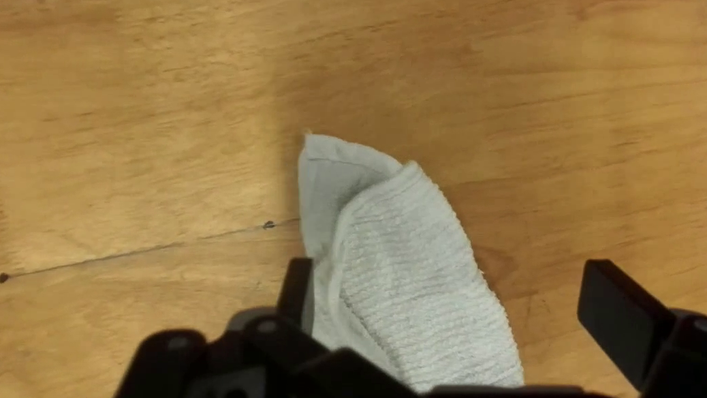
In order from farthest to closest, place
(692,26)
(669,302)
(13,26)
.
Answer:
(669,302)
(692,26)
(13,26)

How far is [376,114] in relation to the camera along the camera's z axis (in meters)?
0.280

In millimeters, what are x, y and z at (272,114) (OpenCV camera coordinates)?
(-44, -46, 274)

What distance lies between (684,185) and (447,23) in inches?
6.96

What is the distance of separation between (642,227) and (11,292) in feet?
1.197

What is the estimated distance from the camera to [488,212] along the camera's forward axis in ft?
0.962

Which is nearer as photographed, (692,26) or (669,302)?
(692,26)

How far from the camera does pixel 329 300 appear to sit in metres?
0.276

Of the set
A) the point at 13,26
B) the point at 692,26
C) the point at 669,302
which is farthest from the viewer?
the point at 669,302

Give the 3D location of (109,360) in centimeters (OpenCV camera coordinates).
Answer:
(-13.7, 9.1, 27.9)

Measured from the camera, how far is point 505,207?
0.294 metres

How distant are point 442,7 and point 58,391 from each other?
302mm

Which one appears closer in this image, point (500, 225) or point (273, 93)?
point (273, 93)

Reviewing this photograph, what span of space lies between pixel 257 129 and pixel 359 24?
3.12 inches

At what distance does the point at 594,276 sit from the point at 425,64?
165mm

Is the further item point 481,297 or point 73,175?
point 481,297

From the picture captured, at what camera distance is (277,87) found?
0.893 ft

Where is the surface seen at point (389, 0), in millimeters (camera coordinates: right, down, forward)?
(19, -108, 273)

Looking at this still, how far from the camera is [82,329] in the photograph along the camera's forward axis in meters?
0.276

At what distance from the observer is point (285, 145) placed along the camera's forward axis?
0.906 ft

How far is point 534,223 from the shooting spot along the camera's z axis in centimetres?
29.7

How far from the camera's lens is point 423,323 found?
0.950 feet

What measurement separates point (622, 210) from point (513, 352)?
109mm
